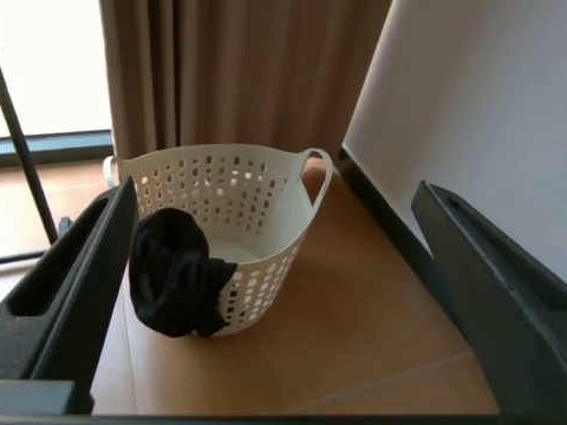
Give me the depth of the spot at pixel (331, 113). Use metres.

Approximately 1.355 meters

Tell me the distance between the camera and the spot at pixel (99, 152). Use metres.

Approximately 1.260 meters

The spot at pixel (184, 136) is how far from the camera, in metres?

Approximately 1.117 meters

Need depth of the spot at pixel (425, 125) from the camera. Use metres.

Approximately 1.052 meters

depth of the spot at pixel (357, 100)
Use metres.

Approximately 1.272 meters

